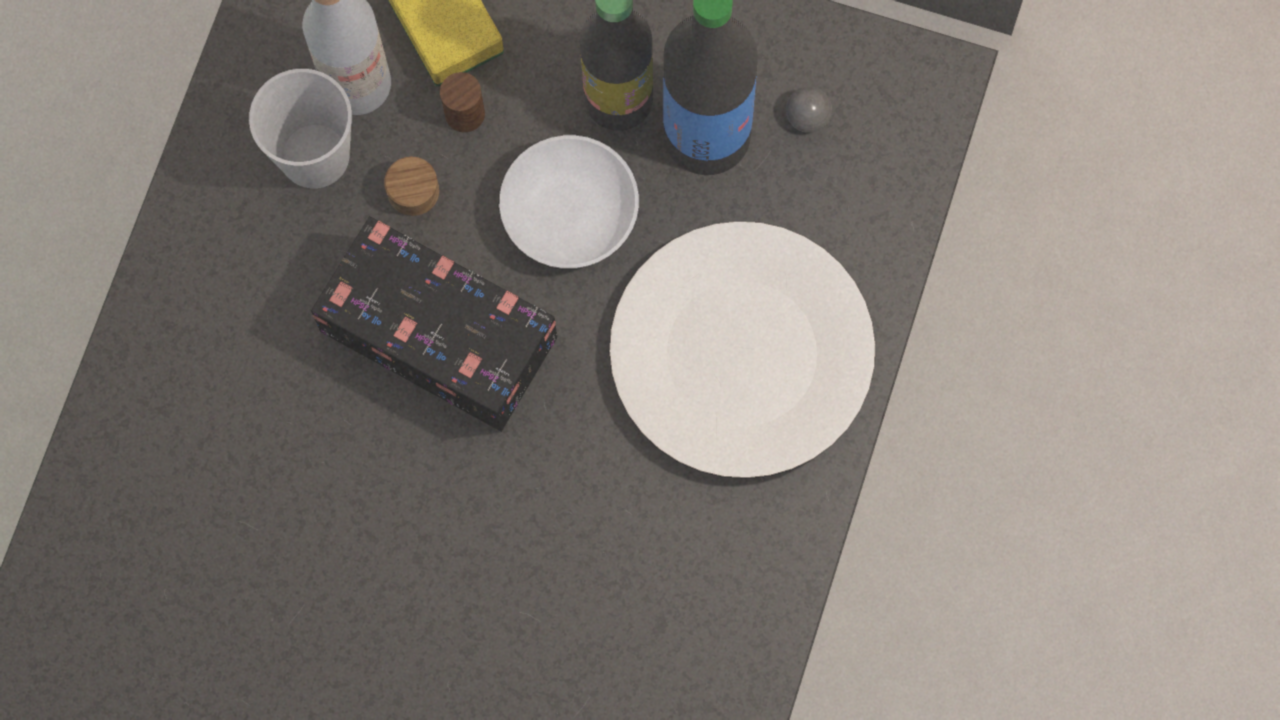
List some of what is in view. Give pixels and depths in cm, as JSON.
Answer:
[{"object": "bowl", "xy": [569, 201], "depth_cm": 237.9}, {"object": "cylinder", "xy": [462, 102], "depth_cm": 235.0}]

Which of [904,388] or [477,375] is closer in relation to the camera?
[477,375]

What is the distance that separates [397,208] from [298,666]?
40.1 cm

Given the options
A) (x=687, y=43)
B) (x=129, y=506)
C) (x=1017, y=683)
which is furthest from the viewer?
(x=1017, y=683)

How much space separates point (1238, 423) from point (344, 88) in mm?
1168

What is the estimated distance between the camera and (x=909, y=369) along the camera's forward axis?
303.5cm

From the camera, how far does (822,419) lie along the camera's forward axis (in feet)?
7.60

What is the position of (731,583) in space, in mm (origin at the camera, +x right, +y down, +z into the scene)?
(76, 186, 2296)

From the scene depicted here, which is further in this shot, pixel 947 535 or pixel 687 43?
pixel 947 535

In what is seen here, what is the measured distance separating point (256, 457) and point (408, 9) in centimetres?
41.1

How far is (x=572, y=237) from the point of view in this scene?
237.1 cm

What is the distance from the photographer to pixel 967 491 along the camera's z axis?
3.00 m

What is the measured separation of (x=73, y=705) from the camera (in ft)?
7.46

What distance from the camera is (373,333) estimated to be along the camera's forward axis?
2284mm

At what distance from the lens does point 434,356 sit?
2279 mm

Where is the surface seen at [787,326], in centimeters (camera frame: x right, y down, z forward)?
(12.6, -2.9, 234.9)

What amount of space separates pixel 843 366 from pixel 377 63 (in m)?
0.47

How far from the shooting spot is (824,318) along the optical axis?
2.35 m
